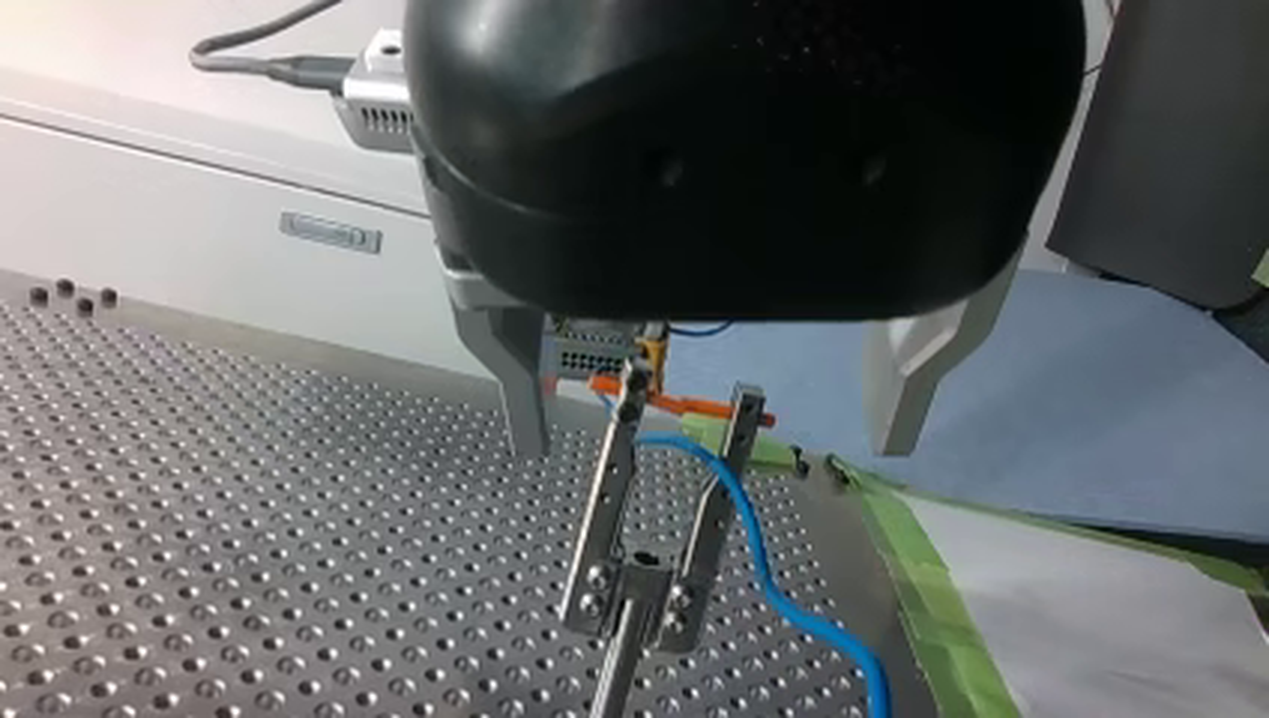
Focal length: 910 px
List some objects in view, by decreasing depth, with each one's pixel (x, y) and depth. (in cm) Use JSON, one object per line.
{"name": "white paper sheet", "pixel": [1075, 626], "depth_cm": 52.8}
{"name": "green tape", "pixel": [941, 632], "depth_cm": 47.0}
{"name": "metal bracket stand", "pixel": [638, 602], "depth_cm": 20.3}

